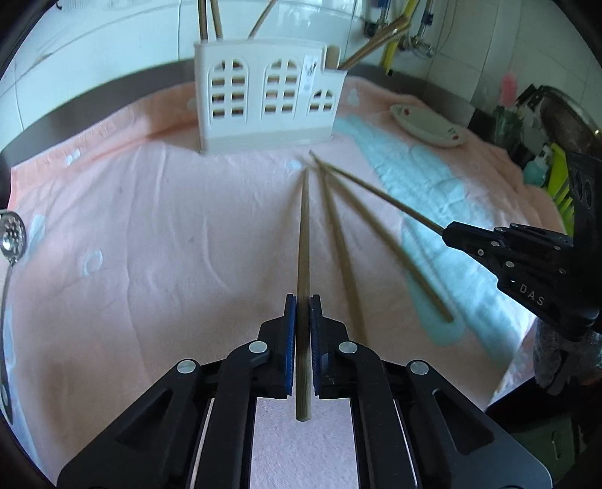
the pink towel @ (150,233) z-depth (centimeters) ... 16.8
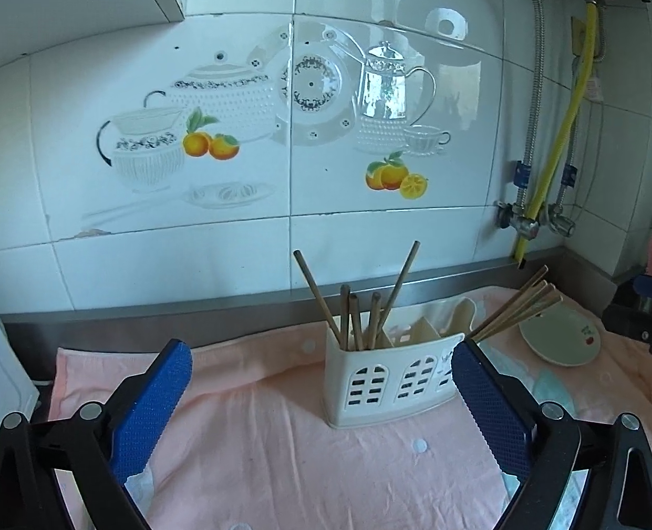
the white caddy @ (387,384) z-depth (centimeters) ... 34.7
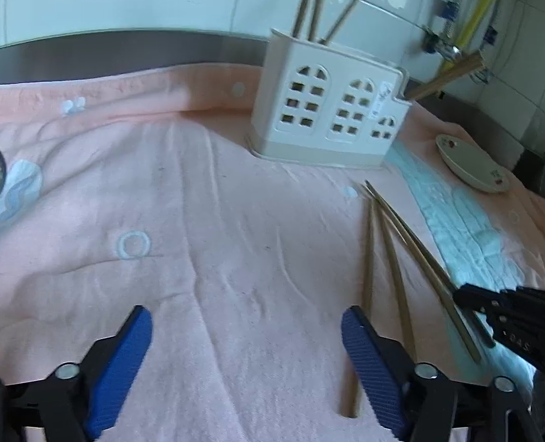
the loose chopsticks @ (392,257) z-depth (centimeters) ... 26.8
